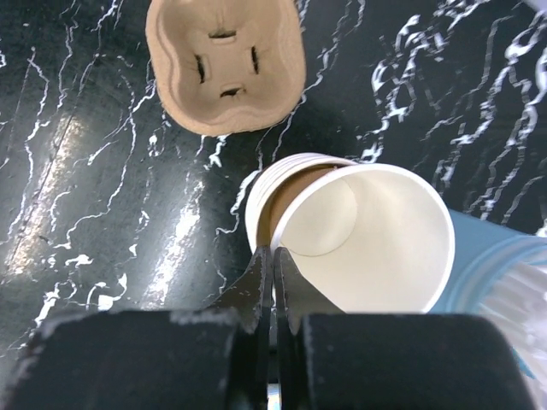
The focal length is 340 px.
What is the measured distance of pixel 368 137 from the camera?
0.33 metres

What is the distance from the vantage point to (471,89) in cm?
33.8

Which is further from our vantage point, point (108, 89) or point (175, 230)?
point (175, 230)

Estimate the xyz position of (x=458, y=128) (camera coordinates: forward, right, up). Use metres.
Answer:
(0.345, 0.189, 0.083)

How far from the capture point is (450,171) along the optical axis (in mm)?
355

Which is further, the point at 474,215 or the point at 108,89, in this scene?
the point at 474,215

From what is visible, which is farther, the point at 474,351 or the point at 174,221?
the point at 174,221

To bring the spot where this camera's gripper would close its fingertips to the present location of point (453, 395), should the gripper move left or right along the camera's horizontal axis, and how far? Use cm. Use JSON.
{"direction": "right", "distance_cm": 1.7}

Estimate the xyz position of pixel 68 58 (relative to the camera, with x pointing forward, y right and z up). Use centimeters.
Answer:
(27.3, -17.2, 12.4)

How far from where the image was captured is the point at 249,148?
0.31m

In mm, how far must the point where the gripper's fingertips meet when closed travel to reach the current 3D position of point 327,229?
93

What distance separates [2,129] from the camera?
277mm

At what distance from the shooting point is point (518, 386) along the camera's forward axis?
0.03m

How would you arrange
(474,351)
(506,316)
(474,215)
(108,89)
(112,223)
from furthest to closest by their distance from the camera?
(474,215), (112,223), (108,89), (506,316), (474,351)

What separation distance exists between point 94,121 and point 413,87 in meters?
0.30

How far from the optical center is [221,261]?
33.4cm

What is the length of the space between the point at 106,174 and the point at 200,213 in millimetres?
90

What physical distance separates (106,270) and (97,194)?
0.07 m

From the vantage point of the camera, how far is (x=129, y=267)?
320 mm

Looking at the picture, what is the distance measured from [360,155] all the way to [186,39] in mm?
188

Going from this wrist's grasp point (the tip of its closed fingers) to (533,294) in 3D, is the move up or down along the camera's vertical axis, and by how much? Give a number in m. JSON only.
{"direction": "down", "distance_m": 0.025}

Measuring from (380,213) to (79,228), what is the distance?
0.868 feet

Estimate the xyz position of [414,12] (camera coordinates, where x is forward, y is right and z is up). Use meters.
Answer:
(0.311, 0.129, 0.185)

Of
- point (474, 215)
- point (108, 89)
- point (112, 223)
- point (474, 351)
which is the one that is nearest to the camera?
point (474, 351)

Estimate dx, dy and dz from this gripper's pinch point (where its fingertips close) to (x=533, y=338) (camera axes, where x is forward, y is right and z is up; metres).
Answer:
(0.007, 0.123, -0.042)

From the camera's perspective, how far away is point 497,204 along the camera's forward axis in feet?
1.23

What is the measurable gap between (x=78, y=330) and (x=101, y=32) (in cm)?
31.3
